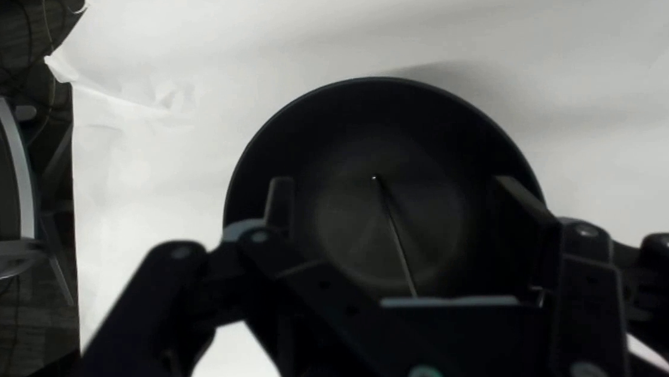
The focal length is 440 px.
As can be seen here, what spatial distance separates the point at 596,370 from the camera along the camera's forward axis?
7.0 centimetres

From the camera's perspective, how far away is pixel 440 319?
89mm

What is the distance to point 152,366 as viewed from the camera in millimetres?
76

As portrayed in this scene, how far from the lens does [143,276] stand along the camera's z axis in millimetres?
100

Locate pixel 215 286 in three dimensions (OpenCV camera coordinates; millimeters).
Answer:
(-29, 24, 106)

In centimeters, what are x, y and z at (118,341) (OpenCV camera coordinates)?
(-4.0, 2.8, 8.1)

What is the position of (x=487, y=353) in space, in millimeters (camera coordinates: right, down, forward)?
(28, 30, 81)

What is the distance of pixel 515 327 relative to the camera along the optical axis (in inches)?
3.42

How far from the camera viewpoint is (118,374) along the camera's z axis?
0.074m

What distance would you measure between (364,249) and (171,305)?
21.8 centimetres

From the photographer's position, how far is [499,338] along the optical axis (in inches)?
3.33

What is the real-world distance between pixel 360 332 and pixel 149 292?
4.8 cm

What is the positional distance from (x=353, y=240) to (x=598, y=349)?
23.2 centimetres

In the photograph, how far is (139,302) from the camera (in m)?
0.092

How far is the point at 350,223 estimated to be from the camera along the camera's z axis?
304 millimetres
